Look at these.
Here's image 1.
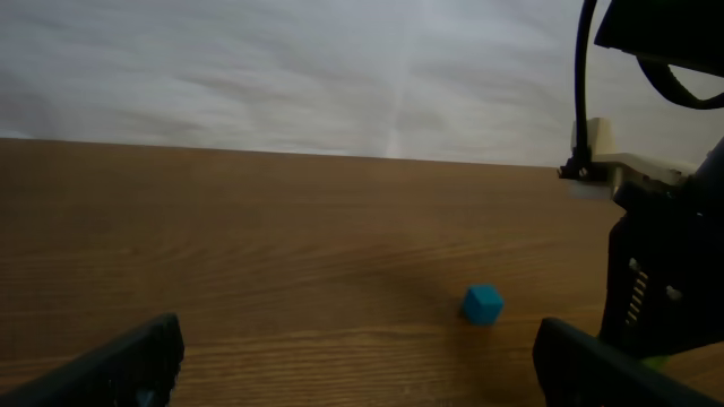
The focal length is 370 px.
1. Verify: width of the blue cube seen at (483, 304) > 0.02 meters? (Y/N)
Y
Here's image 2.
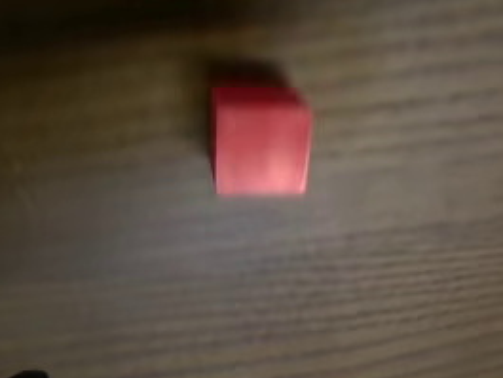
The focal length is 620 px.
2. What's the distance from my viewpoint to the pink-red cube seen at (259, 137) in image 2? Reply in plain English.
Measured from the camera, the pink-red cube seen at (259, 137) in image 2 is 0.165 meters away.
